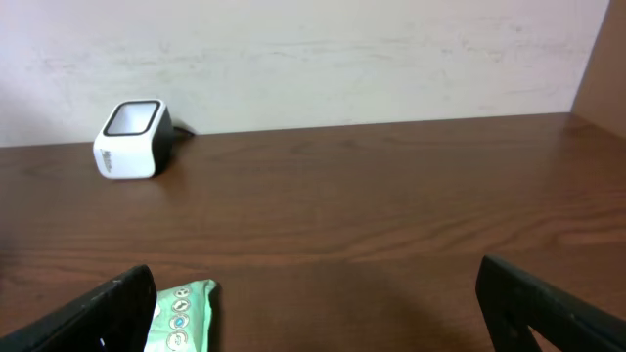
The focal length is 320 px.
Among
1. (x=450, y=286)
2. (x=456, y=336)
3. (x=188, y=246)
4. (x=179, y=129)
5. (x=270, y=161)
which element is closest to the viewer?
(x=456, y=336)

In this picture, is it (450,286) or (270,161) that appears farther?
(270,161)

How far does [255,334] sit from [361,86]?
1.462 feet

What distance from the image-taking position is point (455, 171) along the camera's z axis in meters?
0.447

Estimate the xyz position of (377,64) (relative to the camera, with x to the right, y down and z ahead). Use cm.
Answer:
(11.6, -19.2, 54.8)

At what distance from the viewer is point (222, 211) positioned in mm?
397

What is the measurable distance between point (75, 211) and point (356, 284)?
37.6cm

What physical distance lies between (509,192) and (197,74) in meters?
0.512

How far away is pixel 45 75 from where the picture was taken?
54.3cm

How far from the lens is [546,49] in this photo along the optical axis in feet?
1.789

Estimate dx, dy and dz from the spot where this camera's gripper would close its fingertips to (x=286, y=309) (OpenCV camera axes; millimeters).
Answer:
(-21, 82, 179)

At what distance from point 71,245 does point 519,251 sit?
48.2cm

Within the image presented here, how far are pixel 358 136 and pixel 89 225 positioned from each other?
0.417 meters

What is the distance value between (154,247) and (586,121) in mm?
729

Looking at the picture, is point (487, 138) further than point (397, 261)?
Yes

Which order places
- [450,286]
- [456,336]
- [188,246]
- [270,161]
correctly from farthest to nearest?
[270,161] > [188,246] > [450,286] > [456,336]

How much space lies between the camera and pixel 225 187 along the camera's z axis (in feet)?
1.462

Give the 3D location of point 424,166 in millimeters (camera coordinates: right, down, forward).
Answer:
(167, -12, 464)

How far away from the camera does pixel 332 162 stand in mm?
487

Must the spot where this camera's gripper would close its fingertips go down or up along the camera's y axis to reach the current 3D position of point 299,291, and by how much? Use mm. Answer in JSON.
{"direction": "down", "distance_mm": 72}

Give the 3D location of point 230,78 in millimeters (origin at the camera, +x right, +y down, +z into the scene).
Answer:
(-140, -168, 555)

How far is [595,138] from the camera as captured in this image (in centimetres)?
51.3

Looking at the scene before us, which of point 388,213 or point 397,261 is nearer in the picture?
point 397,261

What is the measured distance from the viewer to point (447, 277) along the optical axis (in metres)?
0.293

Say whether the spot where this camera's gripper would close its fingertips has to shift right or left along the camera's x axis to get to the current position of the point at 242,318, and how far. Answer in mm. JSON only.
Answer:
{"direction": "left", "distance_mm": 58}

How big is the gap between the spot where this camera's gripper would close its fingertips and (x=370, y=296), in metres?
0.206

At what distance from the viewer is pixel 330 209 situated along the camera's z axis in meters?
0.389
